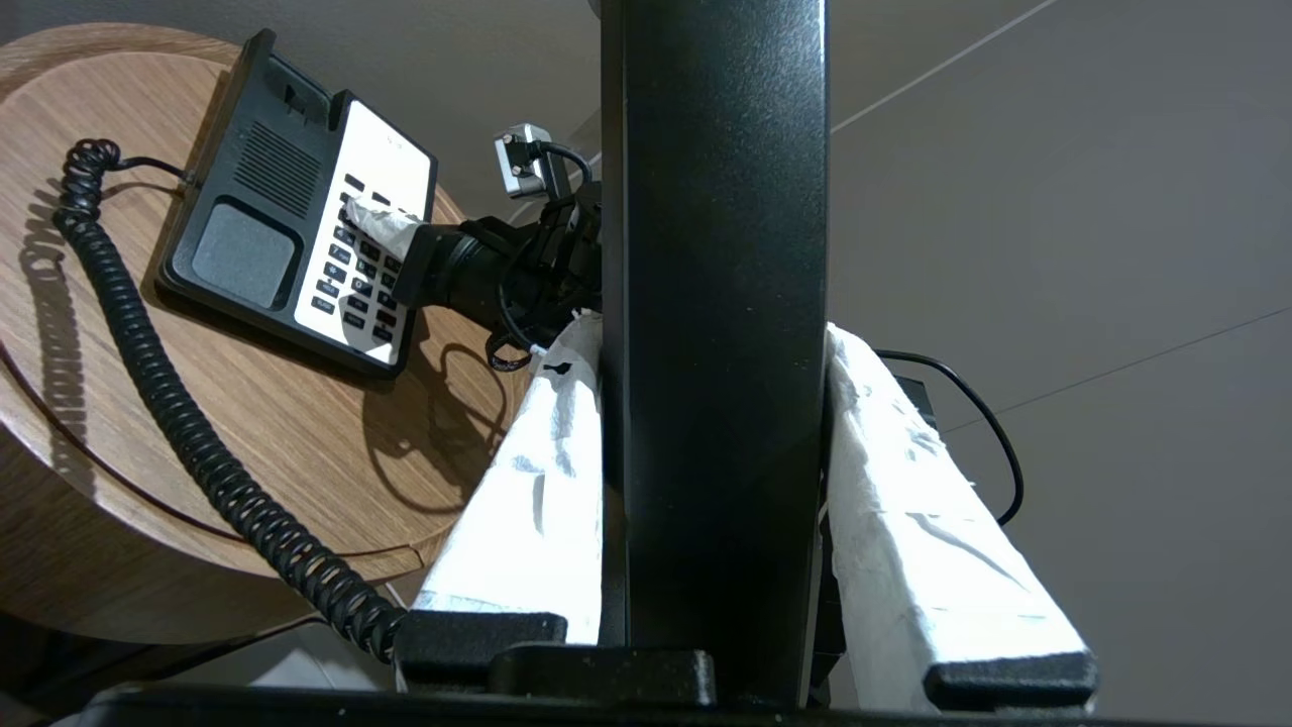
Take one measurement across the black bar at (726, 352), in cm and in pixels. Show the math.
True span: about 3.9 cm
Opposite edges: (603, 353), (822, 352)
Span in pixels = sqrt((822 - 603)^2 + (353 - 352)^2) = 219 px
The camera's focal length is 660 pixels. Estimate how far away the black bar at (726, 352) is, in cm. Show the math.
Depth = focal length * true span / span in pixels = 660 * 3.9 / 219 = 11.8 cm
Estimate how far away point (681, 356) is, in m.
0.115
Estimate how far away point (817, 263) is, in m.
0.116
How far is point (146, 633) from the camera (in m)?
0.384
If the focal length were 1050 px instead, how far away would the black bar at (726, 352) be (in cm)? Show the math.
Depth = focal length * true span / span in pixels = 1050 * 3.9 / 219 = 18.7 cm
